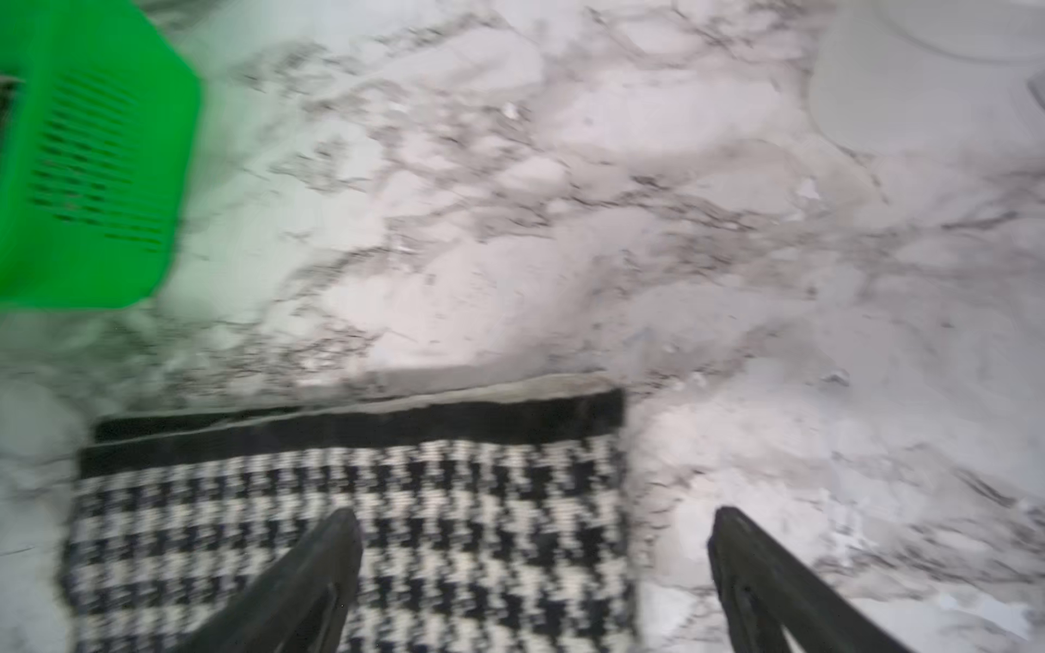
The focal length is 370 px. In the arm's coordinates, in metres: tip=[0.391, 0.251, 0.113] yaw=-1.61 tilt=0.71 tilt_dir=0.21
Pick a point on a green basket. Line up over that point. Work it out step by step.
Green basket: at (99, 91)
Spot straight below the gripper: (559, 482)
Gap right in the picture ~ -0.278 m
Gap up in the picture ~ 0.207 m
Picture right, in the arm's axes = (cos(yaw), sin(yaw)) = (cos(-1.61), sin(-1.61)) = (-0.039, -0.999)
Picture up, in the arm's axes = (-sin(yaw), cos(yaw)) = (0.999, -0.039)
Move = gap right * picture right + gap up * picture up = -0.278 * (-0.039, -0.999) + 0.207 * (0.999, -0.039) = (0.218, 0.270) m
Target = tip + move = (0.391, 0.251) + (0.218, 0.270) = (0.609, 0.521) m
Distance to move = sqrt(0.218**2 + 0.270**2) = 0.347 m
Lined up before the move (within 0.02 m)? 0.347 >= 0.02, so no
